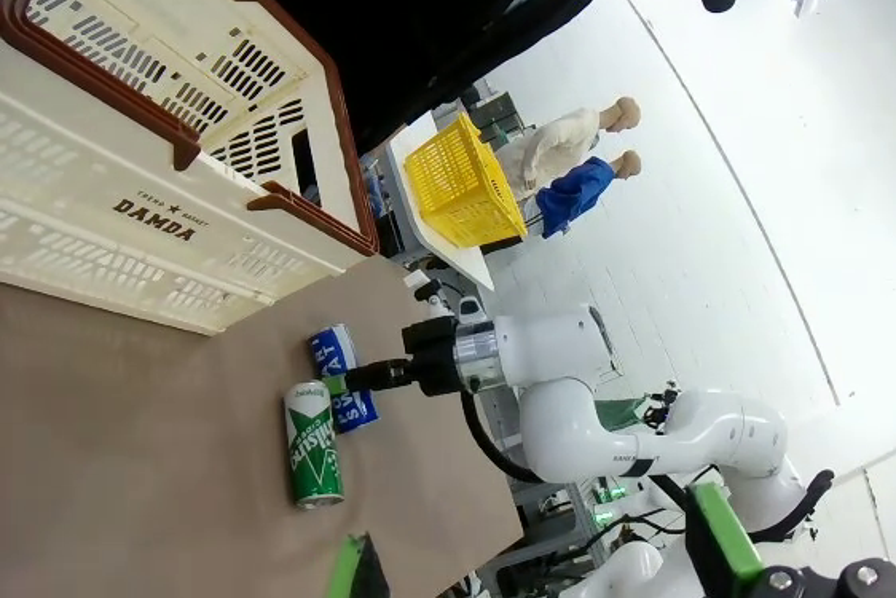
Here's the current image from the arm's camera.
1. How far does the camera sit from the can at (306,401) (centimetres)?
59.8cm
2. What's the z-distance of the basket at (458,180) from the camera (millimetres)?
1388mm
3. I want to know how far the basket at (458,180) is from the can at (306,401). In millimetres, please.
914mm
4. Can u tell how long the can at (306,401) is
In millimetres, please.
135mm
